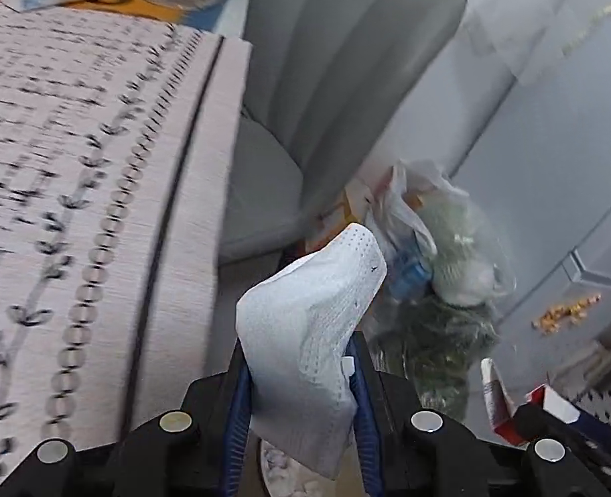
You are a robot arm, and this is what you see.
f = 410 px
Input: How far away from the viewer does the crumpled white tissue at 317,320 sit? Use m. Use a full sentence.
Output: The crumpled white tissue at 317,320 has a depth from the camera of 0.102 m.
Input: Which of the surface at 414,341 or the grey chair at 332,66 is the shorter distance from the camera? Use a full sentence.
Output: Out of the surface at 414,341 and the grey chair at 332,66, closest to the camera is the grey chair at 332,66.
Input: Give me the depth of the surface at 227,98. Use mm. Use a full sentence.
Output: The surface at 227,98 is at a depth of 342 mm.
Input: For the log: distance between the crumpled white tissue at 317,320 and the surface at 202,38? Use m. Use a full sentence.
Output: The distance separating the crumpled white tissue at 317,320 and the surface at 202,38 is roughly 0.417 m.
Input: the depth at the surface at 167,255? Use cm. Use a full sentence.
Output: The surface at 167,255 lies at roughly 21.1 cm from the camera.
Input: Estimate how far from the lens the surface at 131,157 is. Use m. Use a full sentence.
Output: The camera sees the surface at 131,157 at a depth of 0.248 m.
